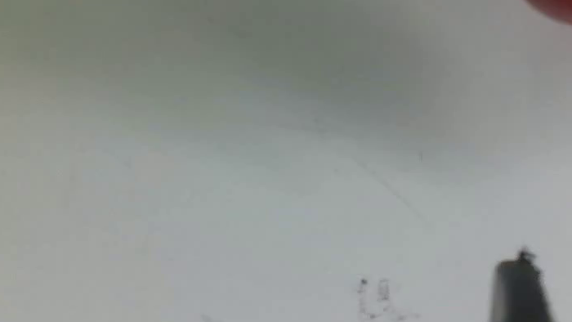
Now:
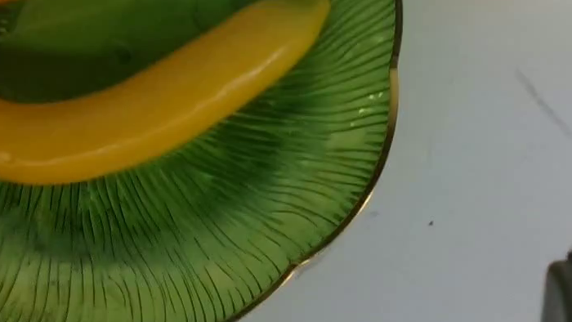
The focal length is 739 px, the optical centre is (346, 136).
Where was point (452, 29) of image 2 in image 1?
out of view
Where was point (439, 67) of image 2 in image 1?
out of view
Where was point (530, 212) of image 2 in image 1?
out of view
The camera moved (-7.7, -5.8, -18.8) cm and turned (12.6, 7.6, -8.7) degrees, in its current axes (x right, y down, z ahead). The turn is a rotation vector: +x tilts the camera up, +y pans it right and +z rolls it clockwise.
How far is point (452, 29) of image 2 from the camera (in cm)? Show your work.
Same point in image 1: out of view, so can't triangulate
Depth ≈ 32.7 cm
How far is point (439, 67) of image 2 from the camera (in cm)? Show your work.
Same point in image 1: out of view, so can't triangulate
Depth ≈ 32.6 cm
